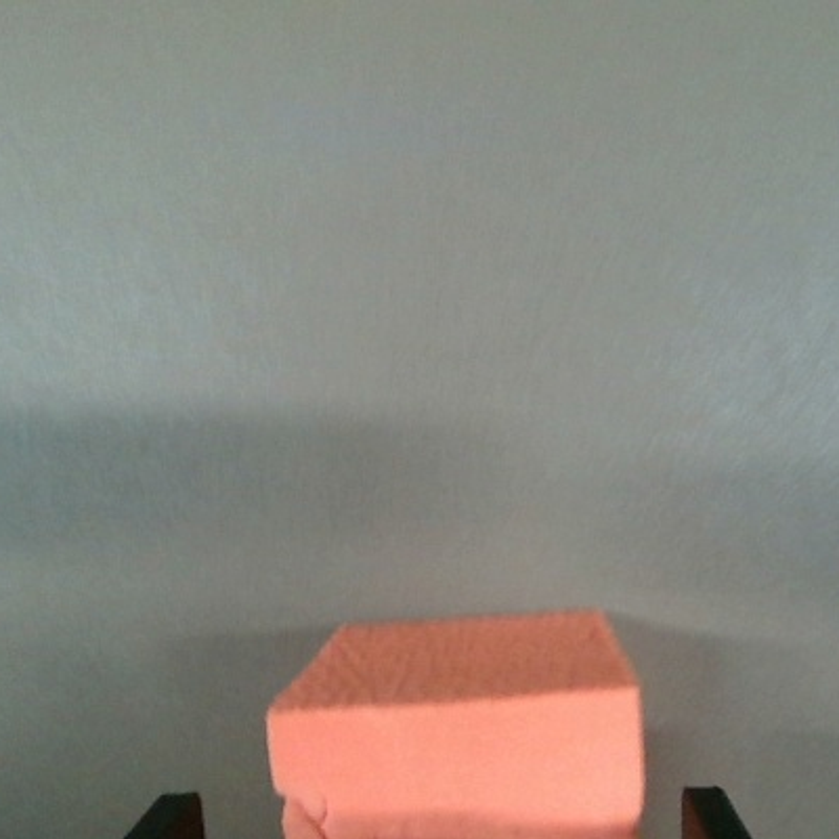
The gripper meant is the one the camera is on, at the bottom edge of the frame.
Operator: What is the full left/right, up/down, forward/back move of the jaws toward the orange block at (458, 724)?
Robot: right: 0.004m, then up: 0.029m, then back: 0.032m
